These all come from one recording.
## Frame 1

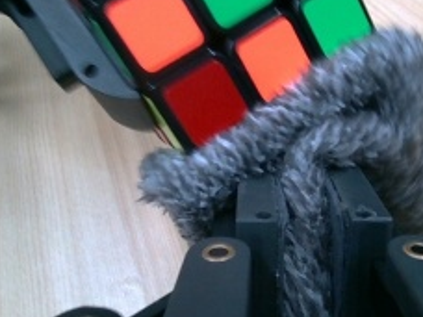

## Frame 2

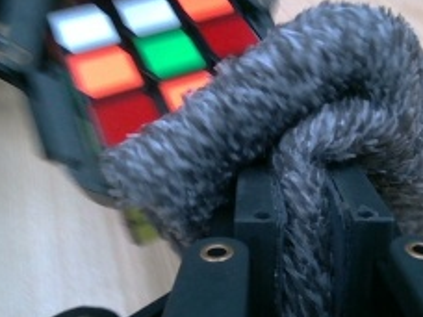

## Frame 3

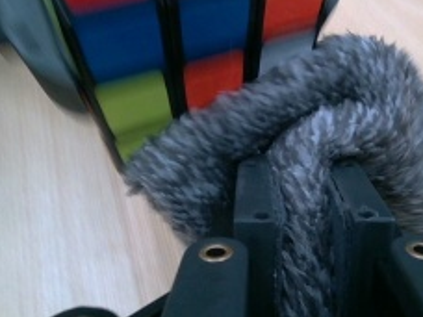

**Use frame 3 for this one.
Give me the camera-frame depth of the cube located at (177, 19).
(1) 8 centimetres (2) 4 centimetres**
1

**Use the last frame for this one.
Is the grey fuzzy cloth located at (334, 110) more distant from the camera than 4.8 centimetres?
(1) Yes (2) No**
1

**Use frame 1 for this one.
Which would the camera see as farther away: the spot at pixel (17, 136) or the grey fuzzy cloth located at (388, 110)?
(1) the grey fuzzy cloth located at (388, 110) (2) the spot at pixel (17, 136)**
2

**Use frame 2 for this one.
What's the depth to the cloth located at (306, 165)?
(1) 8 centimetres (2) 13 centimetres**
1

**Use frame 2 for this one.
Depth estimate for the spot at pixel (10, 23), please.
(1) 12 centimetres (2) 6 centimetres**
1

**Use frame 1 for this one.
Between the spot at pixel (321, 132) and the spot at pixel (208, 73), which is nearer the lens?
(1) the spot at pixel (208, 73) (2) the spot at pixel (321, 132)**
2

